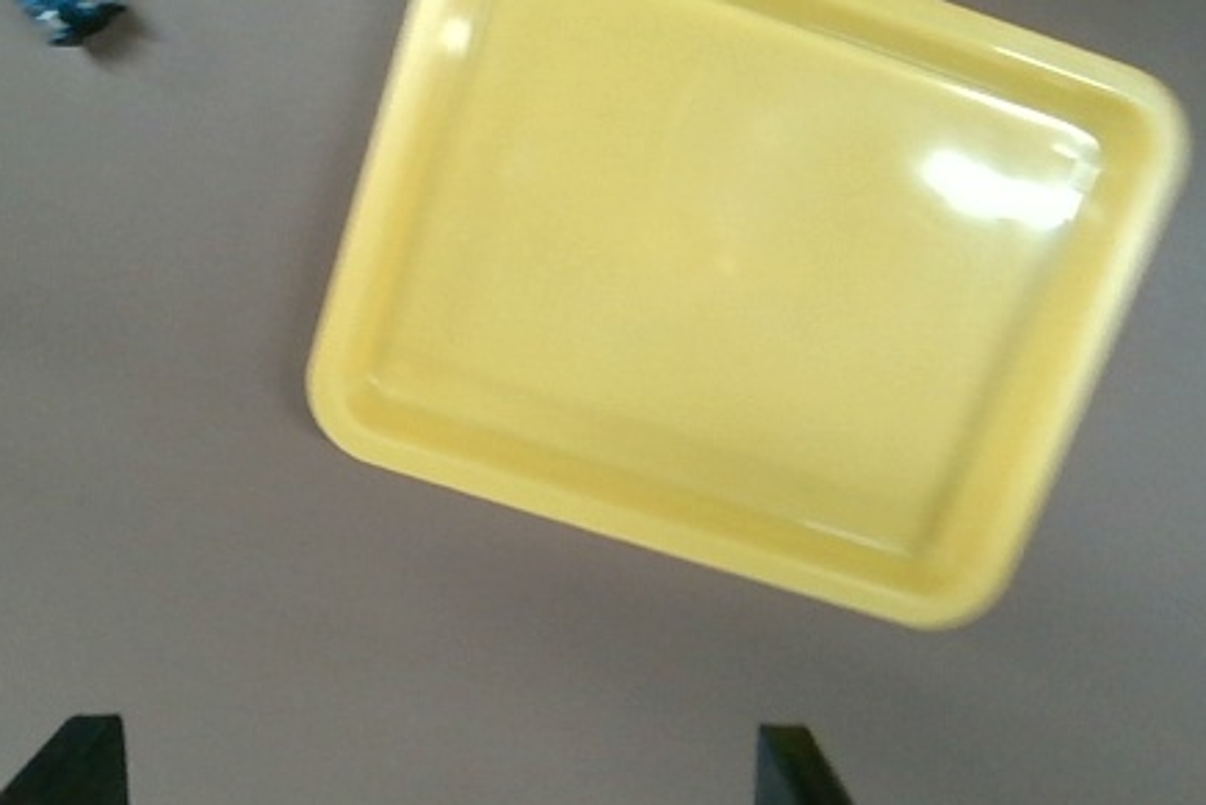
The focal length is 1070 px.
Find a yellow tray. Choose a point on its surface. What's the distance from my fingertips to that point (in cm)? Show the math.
Where the fingertips would meet: at (451, 745), depth ≈ 16.4 cm
Yellow tray: at (745, 247), depth ≈ 49.3 cm
Forward = object depth − fingertip depth = 49.3 − 16.4 = 32.9 cm
Right of the fingertips ≈ 11.4 cm
Down from the fingertips ≈ -11.0 cm
Distance = √(forward² + right² + down²) = √(32.9² + 11.4² + (-11.0)²) = 36.5 cm
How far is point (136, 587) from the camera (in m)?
0.523
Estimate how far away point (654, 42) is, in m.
0.476
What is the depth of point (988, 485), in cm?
50.6
